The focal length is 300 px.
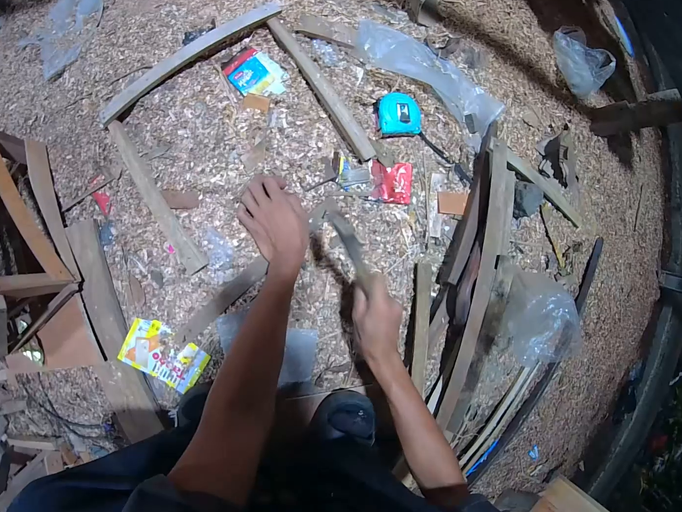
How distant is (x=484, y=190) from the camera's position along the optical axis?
0.501m

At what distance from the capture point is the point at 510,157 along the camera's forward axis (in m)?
0.518

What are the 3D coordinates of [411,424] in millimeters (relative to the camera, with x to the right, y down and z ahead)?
(100, 224, 357)

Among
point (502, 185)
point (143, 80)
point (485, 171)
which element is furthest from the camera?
point (485, 171)

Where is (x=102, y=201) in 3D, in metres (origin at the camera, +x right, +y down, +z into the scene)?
(-0.405, -0.099, 0.396)

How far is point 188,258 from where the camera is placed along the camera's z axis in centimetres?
40.4

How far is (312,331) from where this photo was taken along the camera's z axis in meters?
0.495

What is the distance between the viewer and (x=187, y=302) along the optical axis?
44.2 centimetres

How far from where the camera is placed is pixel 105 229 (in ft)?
1.329

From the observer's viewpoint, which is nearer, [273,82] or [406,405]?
[406,405]

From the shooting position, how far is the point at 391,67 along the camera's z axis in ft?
1.542

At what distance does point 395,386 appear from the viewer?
1.278 feet

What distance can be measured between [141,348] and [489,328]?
61.0 cm

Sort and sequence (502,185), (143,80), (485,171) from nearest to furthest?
(143,80) < (502,185) < (485,171)

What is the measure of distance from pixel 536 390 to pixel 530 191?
1.649 ft

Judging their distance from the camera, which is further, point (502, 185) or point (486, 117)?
point (486, 117)

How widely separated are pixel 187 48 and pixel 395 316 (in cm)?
53.0

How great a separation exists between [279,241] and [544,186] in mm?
574

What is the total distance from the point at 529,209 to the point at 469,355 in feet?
1.012

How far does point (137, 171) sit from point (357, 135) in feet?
1.140

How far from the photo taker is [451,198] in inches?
20.29

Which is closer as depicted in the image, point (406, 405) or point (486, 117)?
point (406, 405)

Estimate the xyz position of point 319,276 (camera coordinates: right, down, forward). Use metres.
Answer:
(-0.034, 0.034, 0.487)
